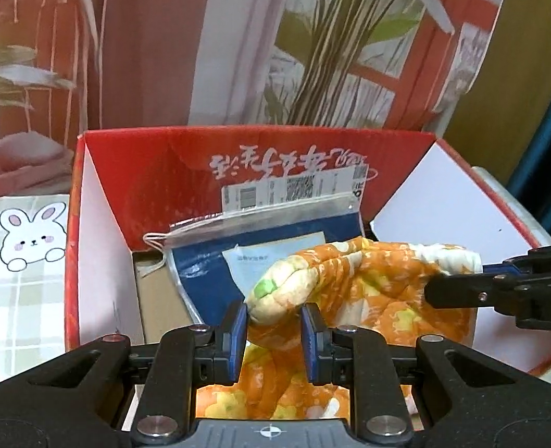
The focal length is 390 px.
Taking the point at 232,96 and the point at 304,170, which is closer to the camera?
the point at 304,170

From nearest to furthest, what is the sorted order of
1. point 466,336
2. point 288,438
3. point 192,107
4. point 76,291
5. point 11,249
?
point 288,438, point 76,291, point 466,336, point 11,249, point 192,107

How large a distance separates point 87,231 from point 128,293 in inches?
2.82

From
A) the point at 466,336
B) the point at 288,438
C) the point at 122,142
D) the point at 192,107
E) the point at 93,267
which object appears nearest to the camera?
the point at 288,438

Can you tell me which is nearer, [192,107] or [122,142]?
[122,142]

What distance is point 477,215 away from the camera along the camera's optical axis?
0.929 ft

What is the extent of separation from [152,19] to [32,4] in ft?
0.438

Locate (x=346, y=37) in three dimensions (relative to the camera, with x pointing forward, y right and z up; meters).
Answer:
(0.438, 0.090, 0.236)

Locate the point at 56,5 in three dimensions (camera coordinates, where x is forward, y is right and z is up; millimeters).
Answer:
(293, -221, 218)

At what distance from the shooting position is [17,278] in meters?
0.271

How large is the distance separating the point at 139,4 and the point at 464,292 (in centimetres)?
38.3

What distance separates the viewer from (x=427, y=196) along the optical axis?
32.6 centimetres

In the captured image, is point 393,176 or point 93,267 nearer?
point 93,267

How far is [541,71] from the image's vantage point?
1.715ft

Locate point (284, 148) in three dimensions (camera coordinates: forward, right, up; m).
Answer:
(0.279, 0.006, 0.056)

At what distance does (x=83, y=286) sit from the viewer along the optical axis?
0.152 metres

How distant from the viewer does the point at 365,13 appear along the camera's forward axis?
1.365 feet

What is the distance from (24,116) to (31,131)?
22mm

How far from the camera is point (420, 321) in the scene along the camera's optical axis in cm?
19.8

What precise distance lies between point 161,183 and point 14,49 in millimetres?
253

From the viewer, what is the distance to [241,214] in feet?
0.993

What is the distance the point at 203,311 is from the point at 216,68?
11.57 inches

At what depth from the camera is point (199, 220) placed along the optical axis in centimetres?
29.4
